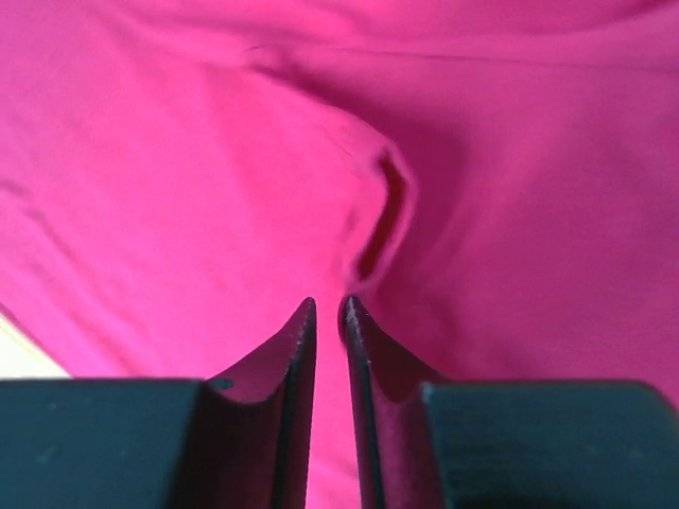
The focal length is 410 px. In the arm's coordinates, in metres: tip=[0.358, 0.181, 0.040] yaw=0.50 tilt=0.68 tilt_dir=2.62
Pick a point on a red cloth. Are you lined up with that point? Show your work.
Red cloth: pixel (159, 191)
Where the gripper would land, going straight down: (348, 292)
Error right in the picture: about -0.099 m
Error up in the picture: about 0.034 m
Picture right, in the arm's axes = (cos(yaw), sin(yaw)) = (cos(0.50), sin(0.50)) = (0.878, 0.479)
Picture up, in the arm's axes = (-sin(yaw), cos(yaw)) = (-0.479, 0.878)
Move = error right * picture right + error up * picture up = -0.099 * (0.878, 0.479) + 0.034 * (-0.479, 0.878) = (-0.103, -0.018) m
Target = tip + move = (0.358, 0.181) + (-0.103, -0.018) = (0.255, 0.163) m
Distance to move = sqrt((-0.103)^2 + (-0.018)^2) = 0.105 m
Lined up (within 0.02 m)? 0.105 >= 0.02, so no
